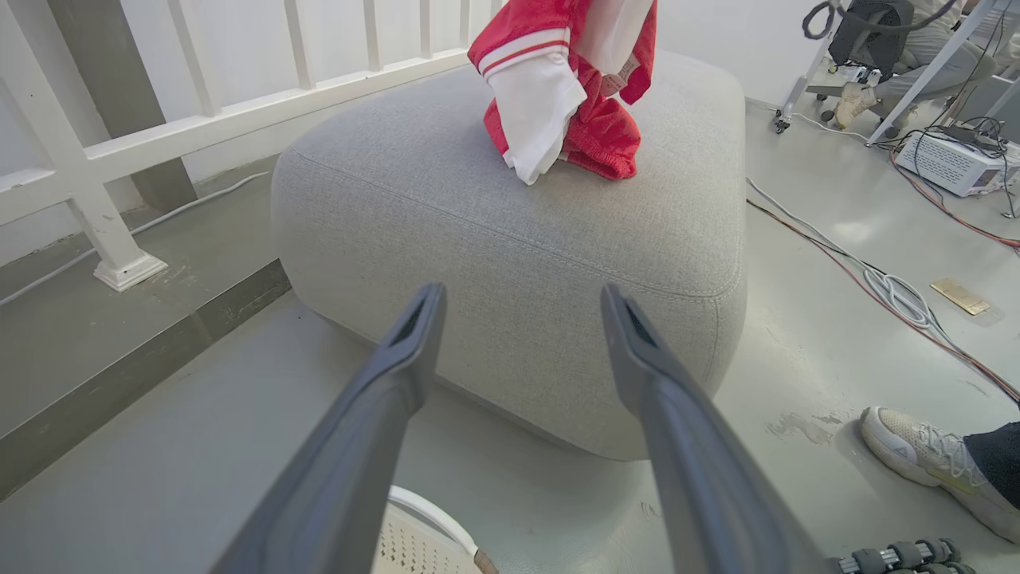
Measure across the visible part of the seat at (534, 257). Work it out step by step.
True size ≈ 51.7 cm
Endpoints: (282, 262), (746, 253)
Apparent size = √((746 - 282)² + (262 - 253)²) = 464 px
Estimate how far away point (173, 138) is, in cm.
54.0
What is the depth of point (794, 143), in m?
1.77
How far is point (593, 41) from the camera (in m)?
0.31
